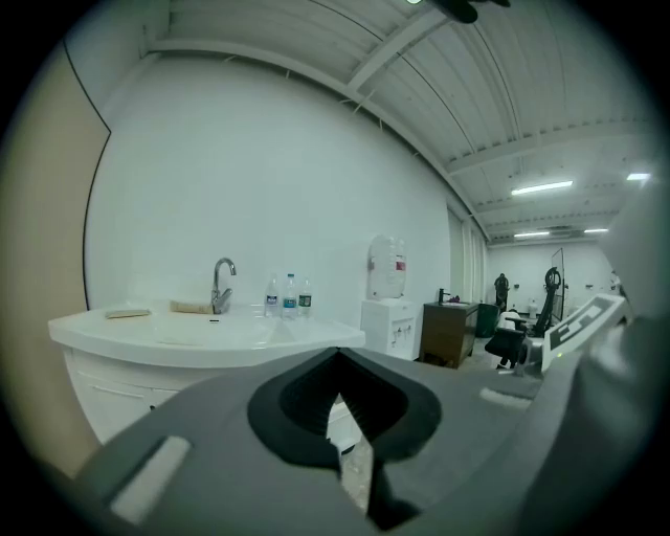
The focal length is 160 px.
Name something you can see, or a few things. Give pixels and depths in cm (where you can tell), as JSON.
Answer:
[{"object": "faucet", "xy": [220, 300], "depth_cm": 60.3}, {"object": "sink counter", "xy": [208, 335]}]

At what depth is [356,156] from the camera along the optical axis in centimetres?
118.0

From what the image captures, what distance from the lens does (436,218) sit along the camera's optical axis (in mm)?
1928

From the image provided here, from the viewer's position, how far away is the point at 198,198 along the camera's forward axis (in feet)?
2.028

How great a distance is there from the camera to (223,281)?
695 millimetres

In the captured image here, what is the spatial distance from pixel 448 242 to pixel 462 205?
1.442m

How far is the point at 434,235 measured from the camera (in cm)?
187.1

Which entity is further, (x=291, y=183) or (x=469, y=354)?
(x=469, y=354)

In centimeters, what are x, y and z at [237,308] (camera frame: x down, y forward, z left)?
(19.9, 71.2, 50.3)

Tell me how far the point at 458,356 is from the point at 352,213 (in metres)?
1.791

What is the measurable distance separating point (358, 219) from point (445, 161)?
2103mm

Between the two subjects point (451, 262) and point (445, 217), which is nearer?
point (445, 217)

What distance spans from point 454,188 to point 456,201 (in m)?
0.430

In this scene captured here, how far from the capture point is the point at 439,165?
179.3 cm

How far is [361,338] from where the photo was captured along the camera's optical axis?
1.653 feet

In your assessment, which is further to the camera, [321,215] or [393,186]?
[393,186]

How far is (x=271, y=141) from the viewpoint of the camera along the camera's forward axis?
32.02 inches

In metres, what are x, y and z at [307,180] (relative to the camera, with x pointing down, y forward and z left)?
(-0.582, 0.948, 0.192)
